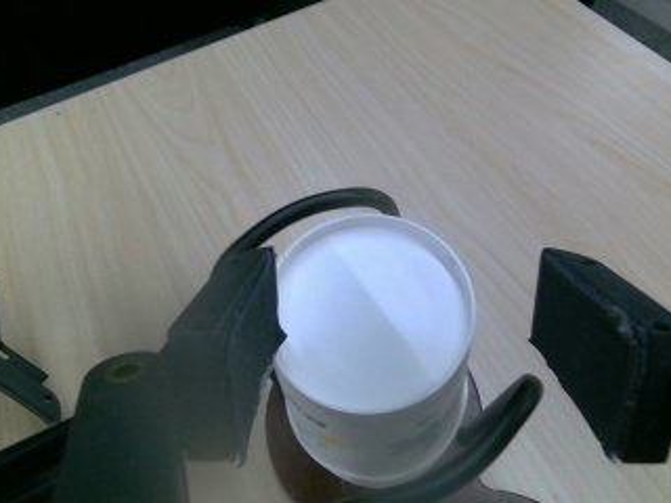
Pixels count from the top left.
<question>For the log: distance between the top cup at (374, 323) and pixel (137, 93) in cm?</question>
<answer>34.6cm.</answer>
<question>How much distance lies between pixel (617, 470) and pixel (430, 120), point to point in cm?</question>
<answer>24.8cm.</answer>
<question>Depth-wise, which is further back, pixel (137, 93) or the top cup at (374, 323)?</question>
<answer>Pixel (137, 93).</answer>
